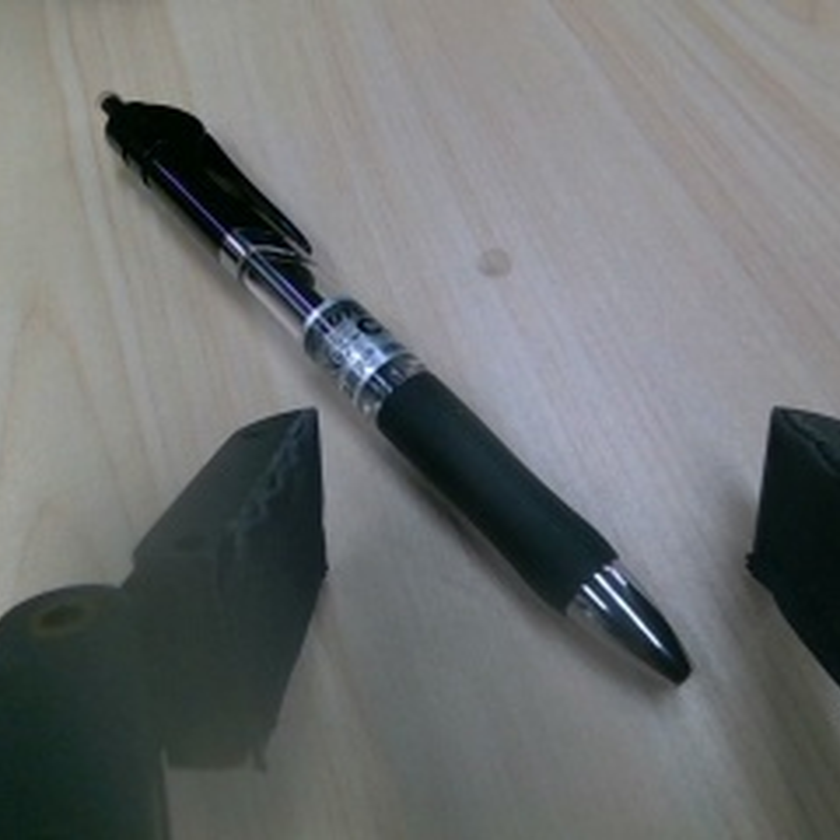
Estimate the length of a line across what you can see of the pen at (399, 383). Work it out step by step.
Physical span ~ 1.1 cm
Opposite edges: (368, 415), (423, 361)
Apparent span = sqrt((423 - 368)**2 + (415 - 361)**2) = 77 px
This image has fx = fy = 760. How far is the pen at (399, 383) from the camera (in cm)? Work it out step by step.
Distance from the camera = focal length * physical span / apparent span = 760 * 1.1 / 77 = 10.9 cm
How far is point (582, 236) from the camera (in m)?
0.136
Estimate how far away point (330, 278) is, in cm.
13.4
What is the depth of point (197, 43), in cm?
17.0
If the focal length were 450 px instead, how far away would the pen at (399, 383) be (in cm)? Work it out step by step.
Distance from the camera = focal length * physical span / apparent span = 450 * 1.1 / 77 = 6.4 cm
